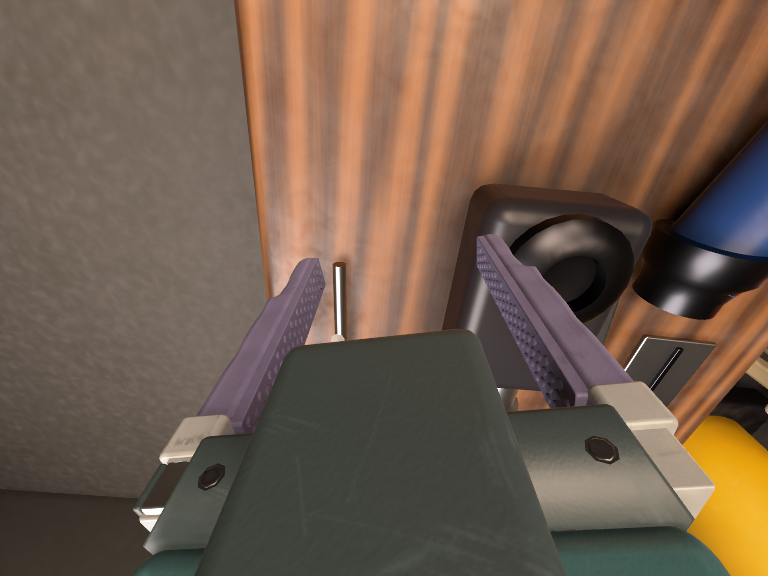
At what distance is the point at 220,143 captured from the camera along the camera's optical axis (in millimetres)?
1021

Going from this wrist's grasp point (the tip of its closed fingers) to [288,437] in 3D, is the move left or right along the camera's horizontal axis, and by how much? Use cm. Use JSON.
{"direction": "left", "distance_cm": 1.8}

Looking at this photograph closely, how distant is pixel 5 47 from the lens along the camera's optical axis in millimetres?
909

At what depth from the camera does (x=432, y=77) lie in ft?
0.970

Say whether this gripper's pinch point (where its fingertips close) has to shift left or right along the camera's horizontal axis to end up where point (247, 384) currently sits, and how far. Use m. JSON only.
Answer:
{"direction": "left", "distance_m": 0.046}

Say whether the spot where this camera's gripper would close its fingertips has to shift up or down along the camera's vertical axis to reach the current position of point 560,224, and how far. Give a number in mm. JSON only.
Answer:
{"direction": "up", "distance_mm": 36}

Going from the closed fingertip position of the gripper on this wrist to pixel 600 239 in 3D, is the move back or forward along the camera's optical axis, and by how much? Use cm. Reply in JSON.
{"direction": "forward", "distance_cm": 8.3}

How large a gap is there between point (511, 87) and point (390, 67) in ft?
0.371

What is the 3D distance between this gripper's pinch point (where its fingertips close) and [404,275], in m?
0.230

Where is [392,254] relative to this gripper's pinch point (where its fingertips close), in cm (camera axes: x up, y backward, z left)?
(2.6, -21.6, -0.3)

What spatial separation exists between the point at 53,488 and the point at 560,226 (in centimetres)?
315.1

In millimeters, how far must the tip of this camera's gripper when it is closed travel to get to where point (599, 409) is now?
120

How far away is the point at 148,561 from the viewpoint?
4.8 cm

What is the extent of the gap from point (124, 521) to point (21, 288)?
1.572 metres

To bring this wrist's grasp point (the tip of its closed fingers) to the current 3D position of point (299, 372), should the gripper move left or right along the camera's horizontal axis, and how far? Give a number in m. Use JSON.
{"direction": "left", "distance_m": 0.019}

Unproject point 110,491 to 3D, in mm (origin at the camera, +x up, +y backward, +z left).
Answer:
(-1292, -2046, 1737)

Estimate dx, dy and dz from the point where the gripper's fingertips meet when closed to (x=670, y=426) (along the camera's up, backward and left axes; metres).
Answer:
(-0.041, 0.104, -0.050)

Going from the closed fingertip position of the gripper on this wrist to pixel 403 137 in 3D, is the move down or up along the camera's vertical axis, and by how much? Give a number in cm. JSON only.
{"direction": "up", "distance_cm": 13.6}

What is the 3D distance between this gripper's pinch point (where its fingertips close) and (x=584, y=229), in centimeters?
17.4

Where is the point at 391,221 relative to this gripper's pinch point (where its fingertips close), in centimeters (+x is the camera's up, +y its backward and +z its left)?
(6.1, -19.6, -0.1)
